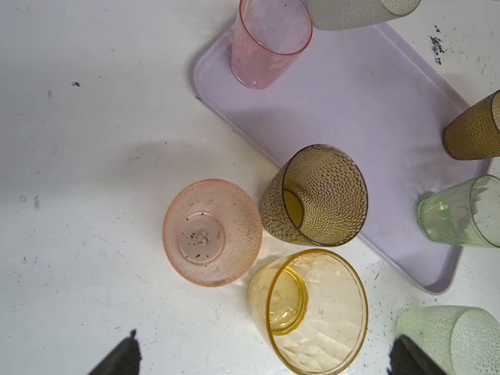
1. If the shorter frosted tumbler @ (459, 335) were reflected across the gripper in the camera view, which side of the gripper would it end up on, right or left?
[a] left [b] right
[a] left
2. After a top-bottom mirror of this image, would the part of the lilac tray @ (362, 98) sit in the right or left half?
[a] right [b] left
[a] right
